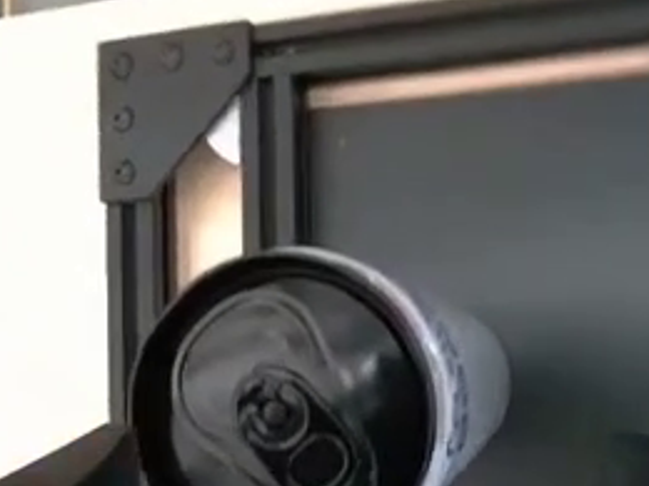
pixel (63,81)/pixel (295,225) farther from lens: Pixel (63,81)
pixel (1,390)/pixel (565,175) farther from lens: Pixel (1,390)
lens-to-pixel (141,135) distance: 300 mm
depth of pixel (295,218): 289 mm
